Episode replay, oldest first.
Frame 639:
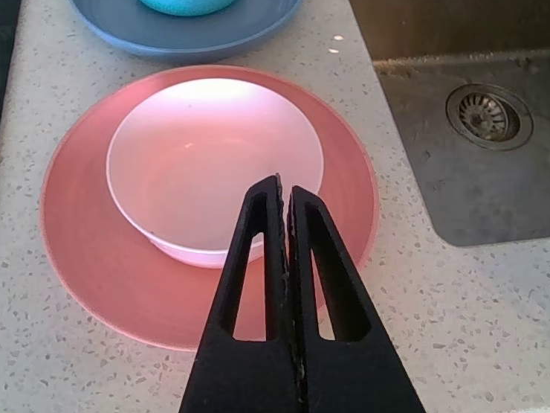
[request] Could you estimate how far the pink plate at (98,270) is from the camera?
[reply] 24.1 cm
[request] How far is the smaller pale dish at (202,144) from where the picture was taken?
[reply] 28.5 cm
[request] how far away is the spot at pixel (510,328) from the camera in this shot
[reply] 27.5 cm
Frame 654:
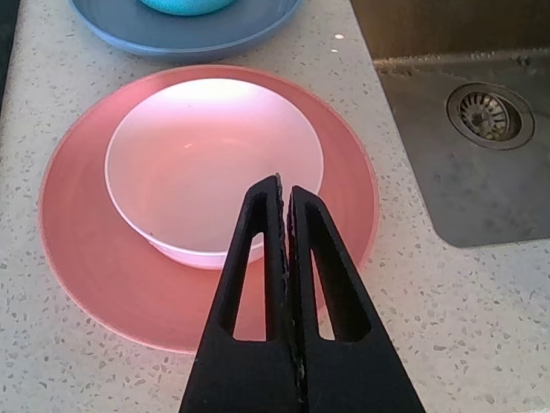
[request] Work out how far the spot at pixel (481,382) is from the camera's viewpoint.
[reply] 25.5 cm
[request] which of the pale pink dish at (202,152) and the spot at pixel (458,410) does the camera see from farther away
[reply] the pale pink dish at (202,152)
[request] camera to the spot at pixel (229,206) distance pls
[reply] 28.1 cm
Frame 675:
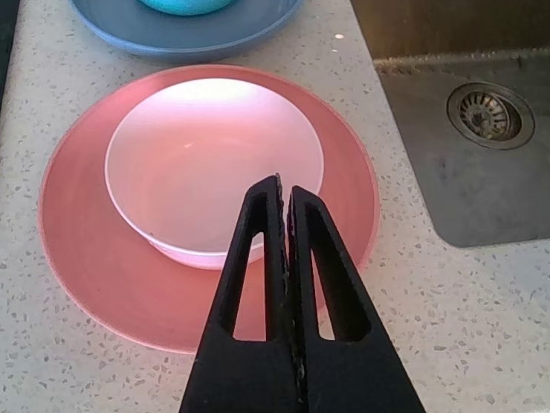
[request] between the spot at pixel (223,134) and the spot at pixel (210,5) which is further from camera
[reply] the spot at pixel (210,5)
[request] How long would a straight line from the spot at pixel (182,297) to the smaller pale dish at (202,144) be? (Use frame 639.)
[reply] 9.2 cm
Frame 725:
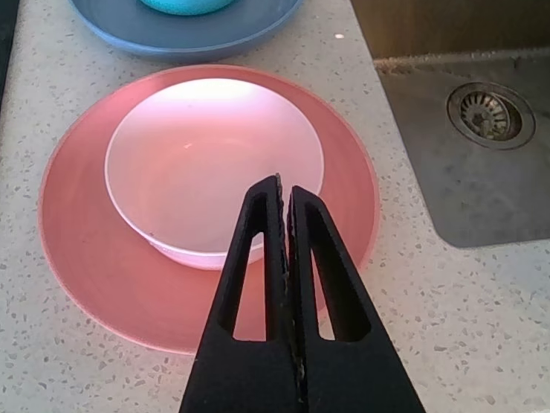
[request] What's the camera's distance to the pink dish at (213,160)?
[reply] 28.4 cm
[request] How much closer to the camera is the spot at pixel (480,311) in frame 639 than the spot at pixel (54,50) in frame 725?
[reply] 5.7 cm
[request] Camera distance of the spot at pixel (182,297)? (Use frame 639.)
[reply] 24.7 cm
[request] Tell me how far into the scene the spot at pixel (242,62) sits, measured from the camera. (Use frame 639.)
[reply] 35.8 cm
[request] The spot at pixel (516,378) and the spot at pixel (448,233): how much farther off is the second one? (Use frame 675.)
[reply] 5.8 cm
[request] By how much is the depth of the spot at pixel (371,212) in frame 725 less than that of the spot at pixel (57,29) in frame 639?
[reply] 7.7 cm
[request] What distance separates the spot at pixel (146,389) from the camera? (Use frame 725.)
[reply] 23.1 cm
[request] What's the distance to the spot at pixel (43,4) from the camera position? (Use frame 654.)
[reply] 36.1 cm
